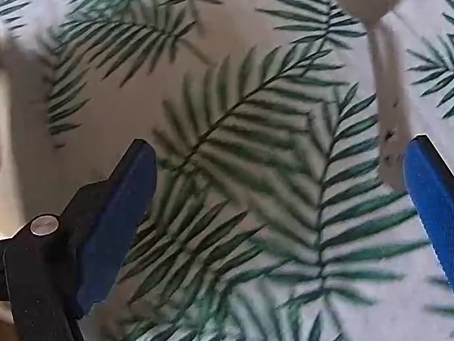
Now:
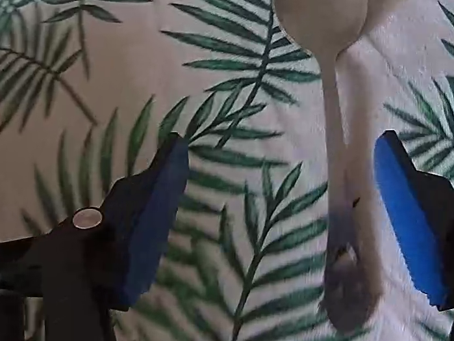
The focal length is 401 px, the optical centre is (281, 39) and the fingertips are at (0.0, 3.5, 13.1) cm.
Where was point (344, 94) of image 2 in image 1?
[381, 44]
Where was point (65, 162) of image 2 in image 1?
[190, 92]
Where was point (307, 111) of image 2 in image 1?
[358, 53]
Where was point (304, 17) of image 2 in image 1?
out of view
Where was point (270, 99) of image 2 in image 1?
[334, 47]
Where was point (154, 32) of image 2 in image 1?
[249, 9]
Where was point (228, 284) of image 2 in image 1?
[314, 160]
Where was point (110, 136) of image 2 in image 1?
[224, 72]
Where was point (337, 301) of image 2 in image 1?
[389, 169]
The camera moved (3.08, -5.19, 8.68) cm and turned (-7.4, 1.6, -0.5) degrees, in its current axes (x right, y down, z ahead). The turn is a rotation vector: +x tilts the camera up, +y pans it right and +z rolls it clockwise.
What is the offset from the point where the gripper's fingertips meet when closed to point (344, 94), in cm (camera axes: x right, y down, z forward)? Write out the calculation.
In image 1: (381, 44)
Lens distortion: small
Corrected for the turn = (381, 44) rotated by (7.4, -1.6, 0.5) degrees = (370, -7)
Shift in y = -7 - 94 = -101 px
Pixels from centre = -7 - 39 = -46 px
Depth = (focal length × move down - pixels from centre × move ahead) / shift = (401 × (-5.19) - (-46) × 8.68) / (-101) = (-2081.19 - (-399.28)) / (-101) = -1681.91 / (-101) = 16.7 cm
Right of the camera = (x - centre x) × depth / focal length = (344 - 281) × 16.7 / 401 = 2.6 cm
Down from the camera = (y - centre y) × depth / focal length = (94 - 39) × 16.7 / 401 = 2.3 cm
Offset = (right, down, depth) - fingertips = (2.6, 2.3, 16.7) - (0.0, 3.5, 13.1) = (2.6, -1.2, 3.6) cm
If I closed now, would that point be between the fingertips? no
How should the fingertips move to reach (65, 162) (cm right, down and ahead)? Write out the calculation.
In image 1: (190, 92)
Lens distortion: too large to triangulate
Estimated depth ≈ 14.7 cm
Right of the camera ≈ -9.2 cm
Down from the camera ≈ 5.2 cm
Offset = (right, down, depth) - fingertips = (-9.2, 5.2, 14.7) - (0.0, 3.5, 13.1) = (-9.2, 1.7, 1.6) cm
If I closed now, would that point be between the fingertips? no
